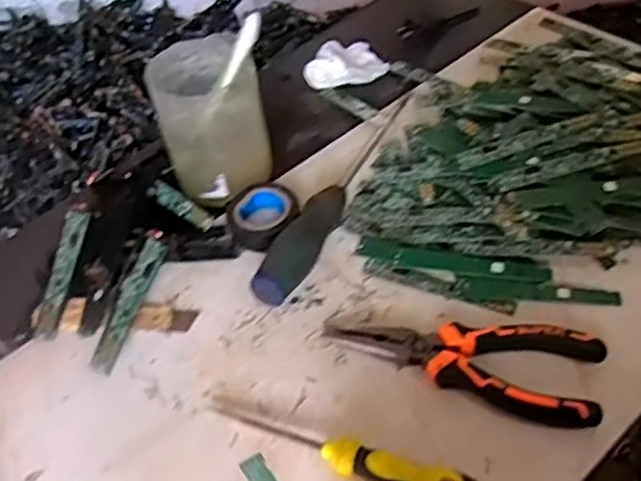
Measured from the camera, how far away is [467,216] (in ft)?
1.58

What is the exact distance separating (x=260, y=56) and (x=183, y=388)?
985mm

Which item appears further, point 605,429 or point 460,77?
point 460,77

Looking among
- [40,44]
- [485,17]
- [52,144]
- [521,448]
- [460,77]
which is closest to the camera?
[521,448]

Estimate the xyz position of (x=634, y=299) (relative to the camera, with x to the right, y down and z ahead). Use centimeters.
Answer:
(19.3, 3.6, 44.5)

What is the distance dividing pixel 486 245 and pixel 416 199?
0.203 ft

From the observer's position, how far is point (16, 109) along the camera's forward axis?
1.28 meters

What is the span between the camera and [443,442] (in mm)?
391

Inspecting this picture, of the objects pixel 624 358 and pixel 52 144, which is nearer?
pixel 624 358

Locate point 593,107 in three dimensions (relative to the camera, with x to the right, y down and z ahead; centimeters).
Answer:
(19.1, -9.3, 50.8)

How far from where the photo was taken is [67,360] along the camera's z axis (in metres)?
0.44

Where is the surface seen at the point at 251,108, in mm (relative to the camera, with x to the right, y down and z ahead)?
(-48, -92, 506)

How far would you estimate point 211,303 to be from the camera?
467 millimetres

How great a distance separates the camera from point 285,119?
608 mm

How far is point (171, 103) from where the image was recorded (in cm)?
48.4

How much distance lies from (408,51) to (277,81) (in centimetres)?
15.4

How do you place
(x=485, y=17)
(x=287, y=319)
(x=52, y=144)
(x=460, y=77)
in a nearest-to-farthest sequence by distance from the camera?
1. (x=287, y=319)
2. (x=460, y=77)
3. (x=485, y=17)
4. (x=52, y=144)

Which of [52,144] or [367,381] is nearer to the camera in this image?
[367,381]

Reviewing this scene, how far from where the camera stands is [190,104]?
1.580 ft

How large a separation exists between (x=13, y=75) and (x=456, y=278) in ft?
3.74

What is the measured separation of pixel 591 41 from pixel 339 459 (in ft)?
1.41

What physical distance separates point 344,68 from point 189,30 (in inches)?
31.74

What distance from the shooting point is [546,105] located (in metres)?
0.53
